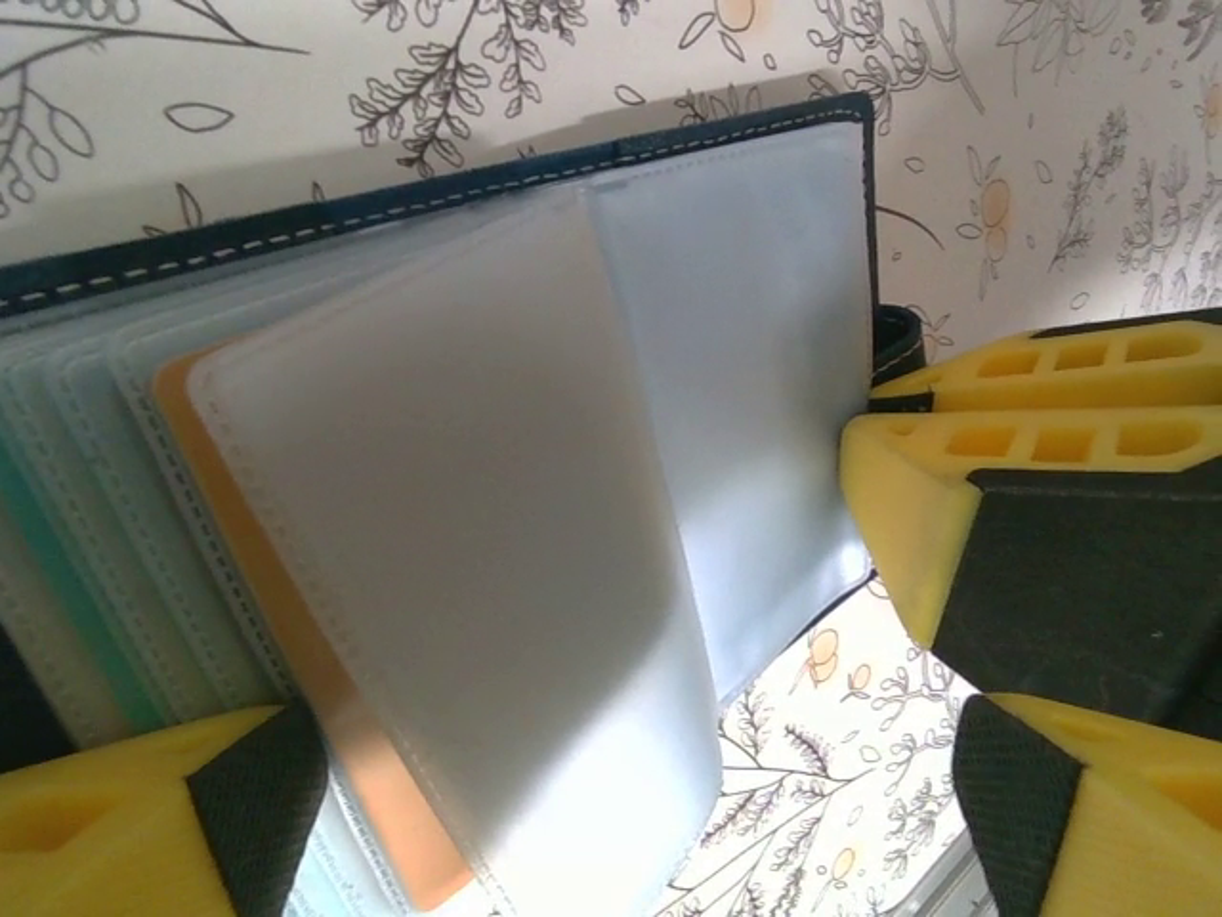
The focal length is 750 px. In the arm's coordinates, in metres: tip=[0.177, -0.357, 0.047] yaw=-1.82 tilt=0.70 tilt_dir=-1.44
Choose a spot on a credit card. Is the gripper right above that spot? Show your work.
Credit card: pixel (361, 747)
Going straight down, the gripper lands at: (556, 679)
Error right in the picture ≈ -0.027 m
Error up in the picture ≈ -0.002 m
Picture right, in the arm's axes = (cos(yaw), sin(yaw)) = (cos(-1.82), sin(-1.82)) = (-0.247, -0.969)
Picture up, in the arm's axes = (-sin(yaw), cos(yaw)) = (0.969, -0.247)
Move = error right × picture right + error up × picture up = -0.027 × (-0.247, -0.969) + (-0.002) × (0.969, -0.247) = (0.005, 0.027) m
Goal = tip + move = (0.177, -0.357) + (0.005, 0.027) = (0.182, -0.330) m
Distance to move = √(0.005² + 0.027²) = 0.027 m
Lined up (within 0.02 m)? 0.027 ≥ 0.02, so no
